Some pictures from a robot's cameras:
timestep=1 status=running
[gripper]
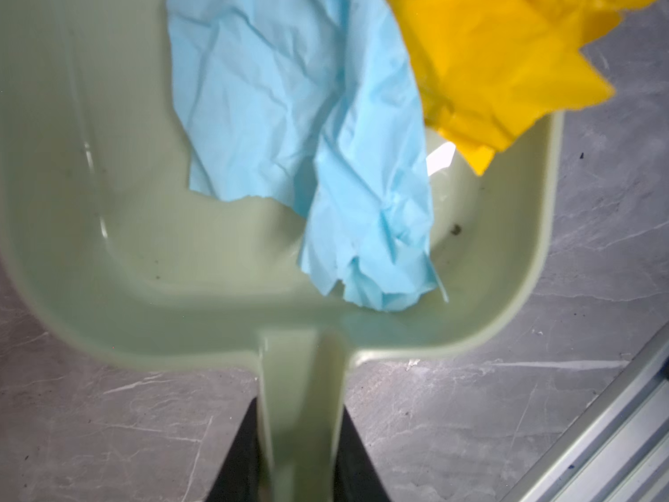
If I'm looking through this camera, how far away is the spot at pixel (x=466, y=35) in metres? approximately 0.073 m
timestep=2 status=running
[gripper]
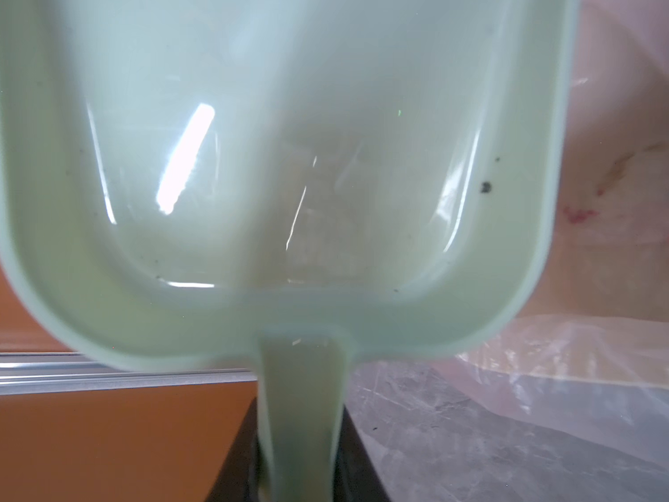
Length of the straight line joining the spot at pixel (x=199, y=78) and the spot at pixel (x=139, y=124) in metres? approximately 0.019 m
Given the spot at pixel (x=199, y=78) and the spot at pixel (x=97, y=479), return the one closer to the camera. the spot at pixel (x=199, y=78)
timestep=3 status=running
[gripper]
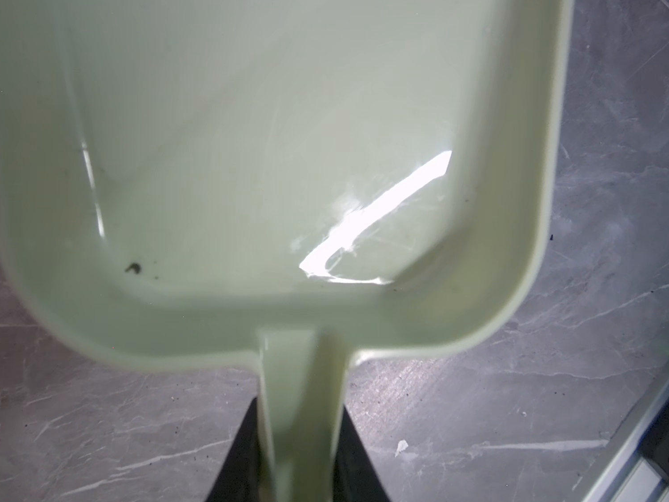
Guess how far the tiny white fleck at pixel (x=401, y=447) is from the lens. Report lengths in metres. approximately 0.247 m
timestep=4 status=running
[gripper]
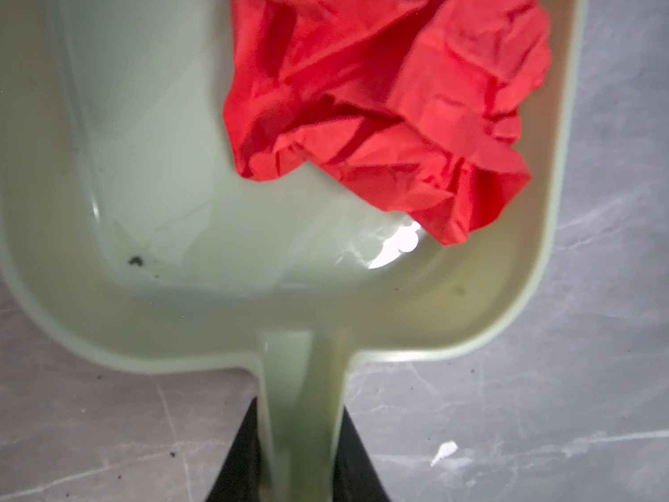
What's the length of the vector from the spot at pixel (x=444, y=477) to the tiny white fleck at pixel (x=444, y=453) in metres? approximately 0.013 m
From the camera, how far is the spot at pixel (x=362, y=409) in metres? approximately 0.118 m
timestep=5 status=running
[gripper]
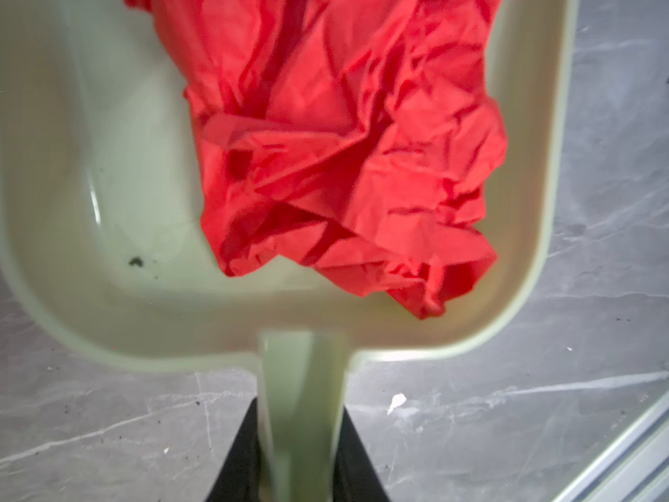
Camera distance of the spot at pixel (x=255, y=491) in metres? approximately 0.070 m
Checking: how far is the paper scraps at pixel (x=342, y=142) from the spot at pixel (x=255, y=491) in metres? approximately 0.077 m
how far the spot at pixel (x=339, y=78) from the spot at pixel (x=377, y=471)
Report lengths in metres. approximately 0.197 m
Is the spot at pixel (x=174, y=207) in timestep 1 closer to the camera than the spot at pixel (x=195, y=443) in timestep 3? yes
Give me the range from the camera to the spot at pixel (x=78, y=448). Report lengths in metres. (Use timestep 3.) approximately 0.201 m
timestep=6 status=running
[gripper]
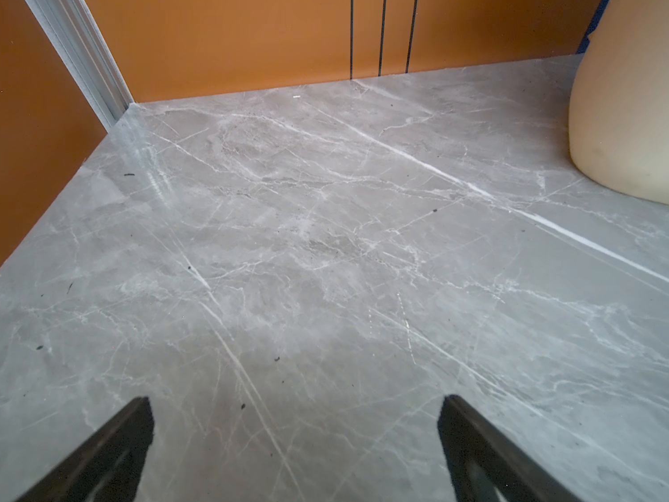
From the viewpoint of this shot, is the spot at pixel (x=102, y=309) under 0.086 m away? no
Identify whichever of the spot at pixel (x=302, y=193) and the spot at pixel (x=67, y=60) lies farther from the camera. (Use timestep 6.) the spot at pixel (x=67, y=60)
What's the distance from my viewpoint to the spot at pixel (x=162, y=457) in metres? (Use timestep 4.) approximately 0.107 m
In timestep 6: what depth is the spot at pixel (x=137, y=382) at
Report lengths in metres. approximately 0.161 m
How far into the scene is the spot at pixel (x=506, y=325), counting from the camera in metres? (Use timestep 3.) approximately 0.274 m
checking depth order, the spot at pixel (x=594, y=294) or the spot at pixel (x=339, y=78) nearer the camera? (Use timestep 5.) the spot at pixel (x=339, y=78)
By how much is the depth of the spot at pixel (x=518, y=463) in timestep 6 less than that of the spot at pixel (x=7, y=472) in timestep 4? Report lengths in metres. 0.024 m
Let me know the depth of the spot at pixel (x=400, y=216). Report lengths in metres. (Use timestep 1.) approximately 0.085 m
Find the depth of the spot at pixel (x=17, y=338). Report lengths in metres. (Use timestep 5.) approximately 0.126 m
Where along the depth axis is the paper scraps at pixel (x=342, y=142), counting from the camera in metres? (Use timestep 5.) approximately 0.064 m
